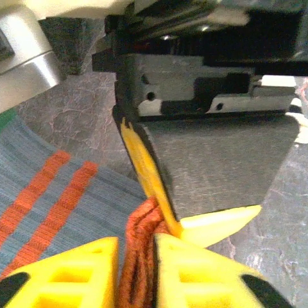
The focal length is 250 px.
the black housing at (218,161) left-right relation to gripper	Right.
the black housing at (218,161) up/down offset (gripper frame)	Up: 34 millimetres.
